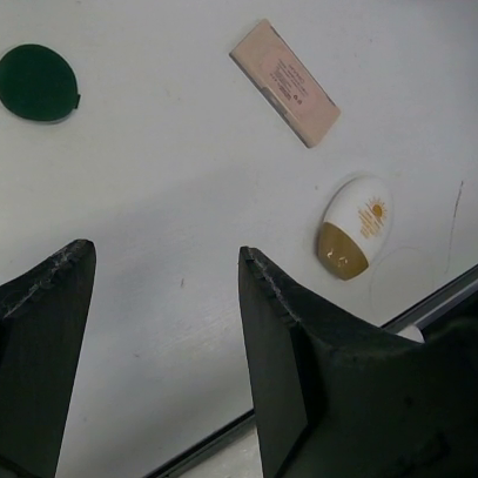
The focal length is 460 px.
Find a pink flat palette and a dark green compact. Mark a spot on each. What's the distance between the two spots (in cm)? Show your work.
Pink flat palette: at (284, 100), depth ≈ 37.4 cm
Dark green compact: at (36, 83), depth ≈ 29.8 cm
Difference in the image plane ≈ 17.7 cm
Depth difference = 37.4 - 29.8 = 7.6 cm
Distance = sqrt(difference in the image plane^2 + depth difference^2) = sqrt(17.7^2 + 7.6^2) = 19.3 cm
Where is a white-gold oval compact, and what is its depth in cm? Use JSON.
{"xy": [356, 228], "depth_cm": 37.2}
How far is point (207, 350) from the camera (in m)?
0.335
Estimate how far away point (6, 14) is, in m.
0.298
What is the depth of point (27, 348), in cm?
9.0
